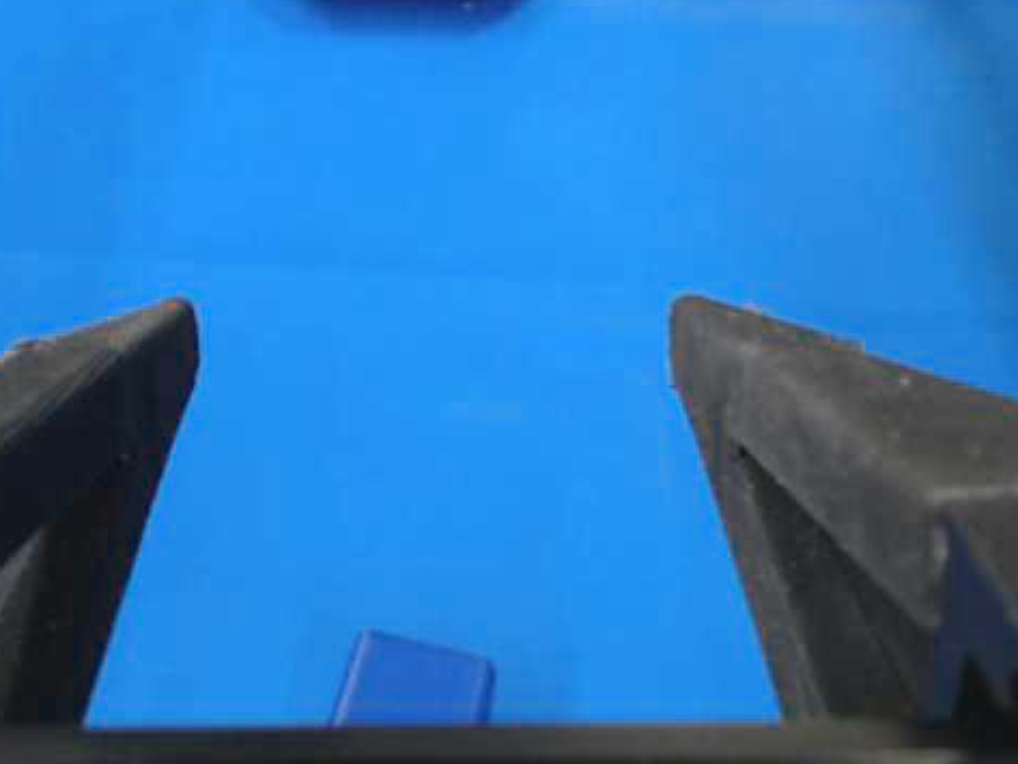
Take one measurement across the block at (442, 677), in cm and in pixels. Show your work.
Real span ~ 4.0 cm
Edges: (345, 677), (496, 677)
Span in pixels = 496 - 345 = 151 px
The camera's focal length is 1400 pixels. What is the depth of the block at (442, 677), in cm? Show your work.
Distance = focal length * real span / span in pixels = 1400 * 4.0 / 151 = 37.1 cm
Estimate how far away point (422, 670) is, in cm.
37.5
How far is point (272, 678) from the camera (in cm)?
41.8
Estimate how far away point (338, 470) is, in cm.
47.6
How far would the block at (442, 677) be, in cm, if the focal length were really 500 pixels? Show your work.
Distance = focal length * real span / span in pixels = 500 * 4.0 / 151 = 13.2 cm
